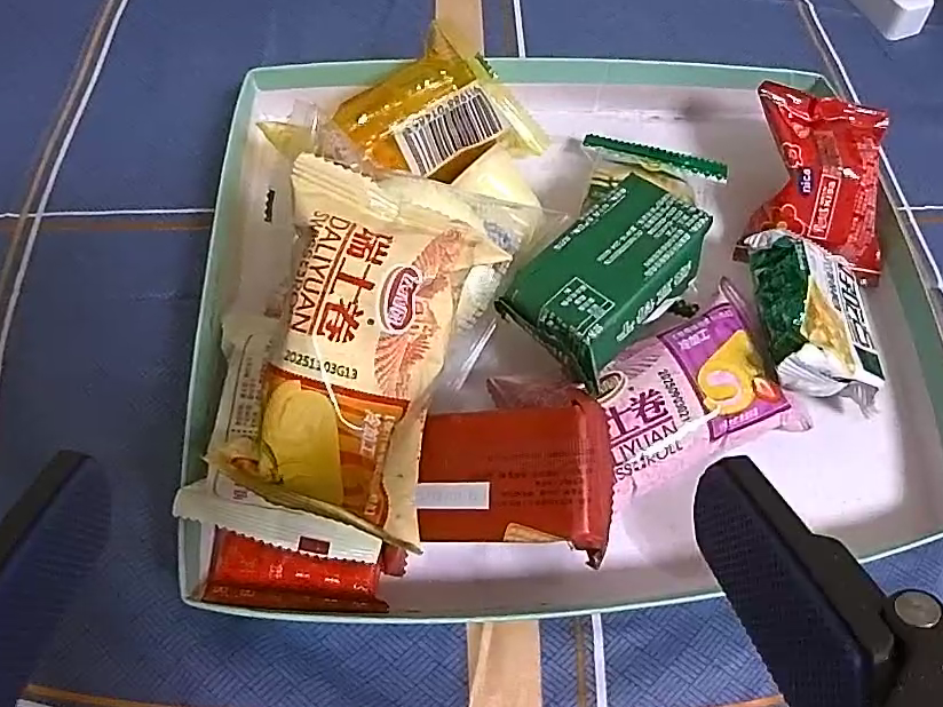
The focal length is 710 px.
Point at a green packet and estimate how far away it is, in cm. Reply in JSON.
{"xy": [628, 256], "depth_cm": 22.4}
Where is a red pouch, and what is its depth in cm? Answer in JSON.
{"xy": [826, 143], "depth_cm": 26.0}
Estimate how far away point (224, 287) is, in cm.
26.3
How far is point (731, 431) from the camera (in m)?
0.211
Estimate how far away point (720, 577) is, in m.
0.093
